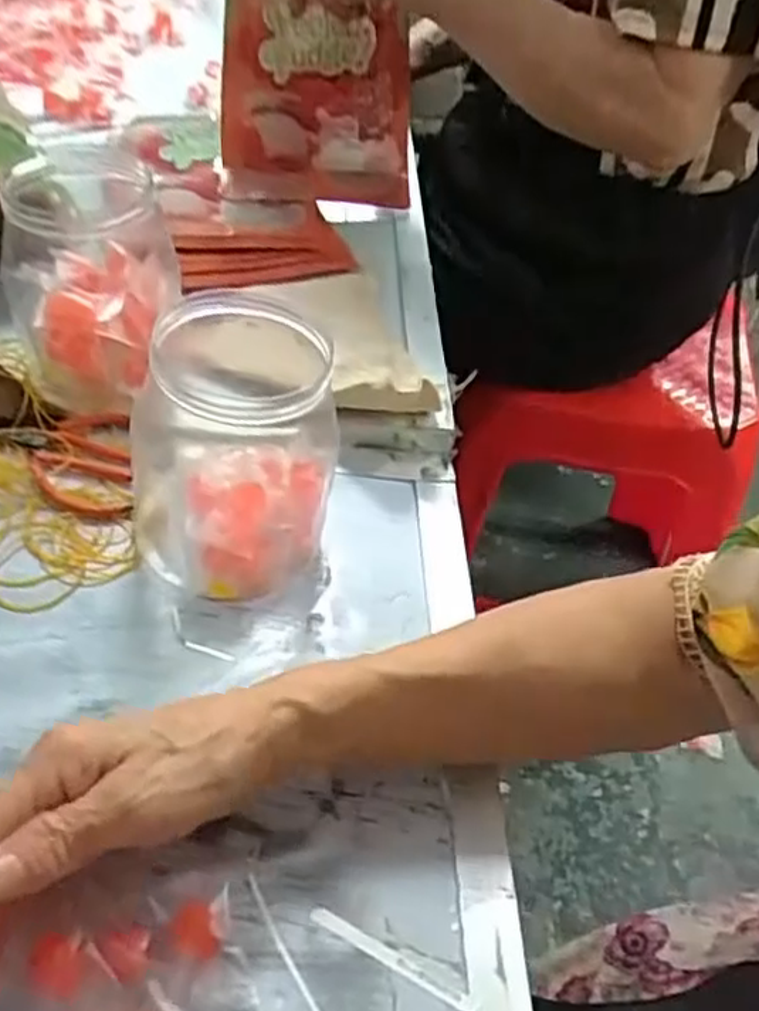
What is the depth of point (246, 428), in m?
0.39
